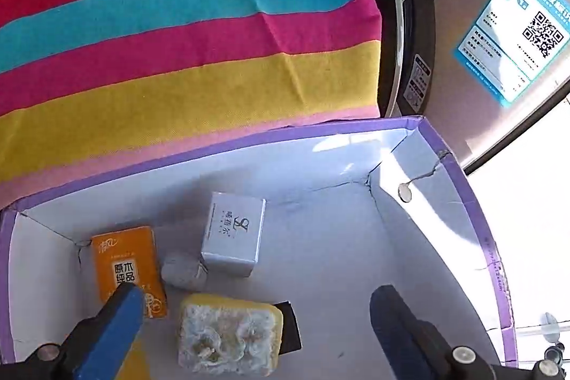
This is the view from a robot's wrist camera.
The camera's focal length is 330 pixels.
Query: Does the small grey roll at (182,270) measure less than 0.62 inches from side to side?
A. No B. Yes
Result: A.
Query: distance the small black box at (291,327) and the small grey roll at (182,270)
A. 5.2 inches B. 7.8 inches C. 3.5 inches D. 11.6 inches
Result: C.
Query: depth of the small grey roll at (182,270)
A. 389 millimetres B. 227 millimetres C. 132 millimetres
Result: B.
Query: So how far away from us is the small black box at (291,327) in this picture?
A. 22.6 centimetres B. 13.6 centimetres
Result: A.
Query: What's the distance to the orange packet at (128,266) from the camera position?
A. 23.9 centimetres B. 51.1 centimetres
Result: A.
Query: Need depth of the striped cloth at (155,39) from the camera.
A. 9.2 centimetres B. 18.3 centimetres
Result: B.
